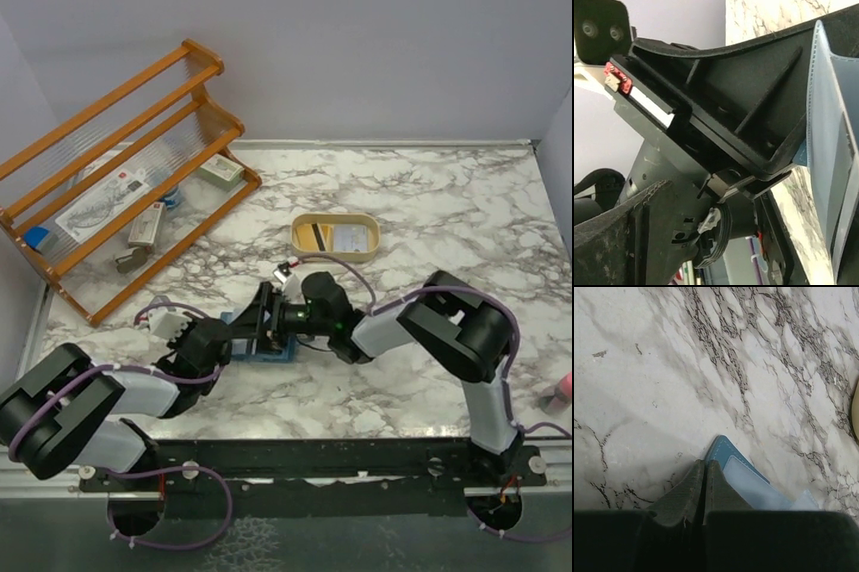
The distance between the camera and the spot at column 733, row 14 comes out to 43.2 centimetres.
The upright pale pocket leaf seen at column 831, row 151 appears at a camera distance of 9.3 centimetres.
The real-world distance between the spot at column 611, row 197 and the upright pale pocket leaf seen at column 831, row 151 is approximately 19.4 centimetres.
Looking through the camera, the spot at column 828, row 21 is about 13.6 centimetres away.
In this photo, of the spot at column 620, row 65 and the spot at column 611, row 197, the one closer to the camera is the spot at column 620, row 65.
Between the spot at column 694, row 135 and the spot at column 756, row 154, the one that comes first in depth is the spot at column 756, row 154.
